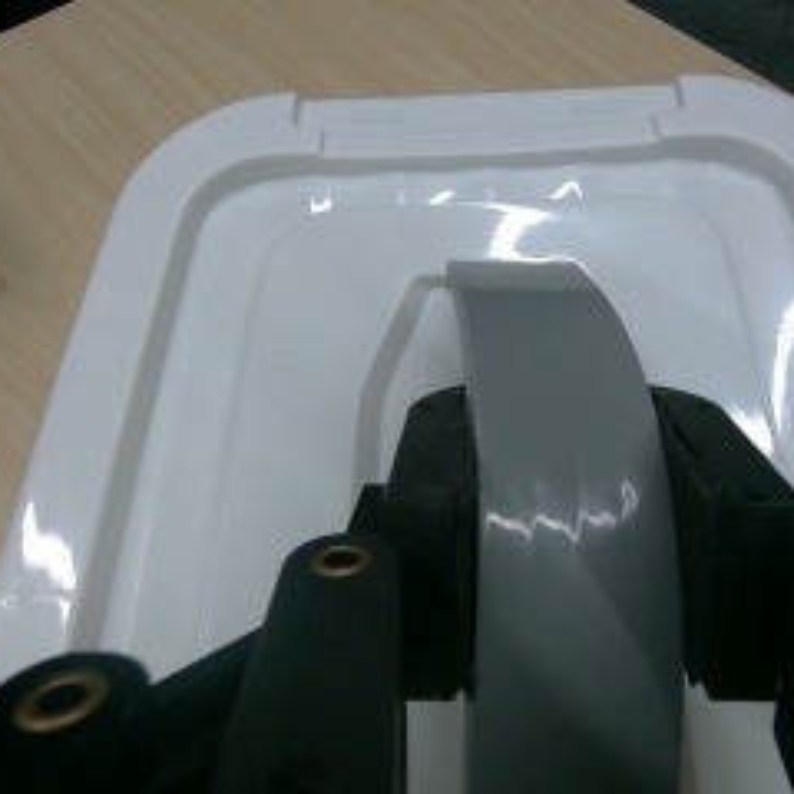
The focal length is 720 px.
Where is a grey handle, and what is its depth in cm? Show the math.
Position in the image: (557, 481)
Endpoints: (479, 530), (674, 524)
Size in pixels = √((674 − 479)² + (530 − 524)²) = 195 px
Actual size ≈ 2.3 cm
Distance from the camera = focal length × actual size / size in pixels = 720 × 2.3 / 195 = 8.5 cm
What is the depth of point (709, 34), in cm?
145.1
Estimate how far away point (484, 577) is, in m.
0.081
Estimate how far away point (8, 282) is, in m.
0.331
